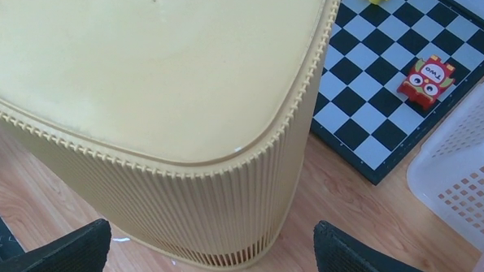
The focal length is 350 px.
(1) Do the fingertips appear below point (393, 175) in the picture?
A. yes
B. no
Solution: A.
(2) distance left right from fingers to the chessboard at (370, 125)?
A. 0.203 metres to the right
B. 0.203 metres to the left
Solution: A.
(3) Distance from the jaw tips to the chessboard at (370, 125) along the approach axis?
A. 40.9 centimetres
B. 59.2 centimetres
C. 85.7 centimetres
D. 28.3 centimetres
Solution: D.
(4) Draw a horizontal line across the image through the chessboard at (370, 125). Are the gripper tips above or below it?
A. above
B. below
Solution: B.
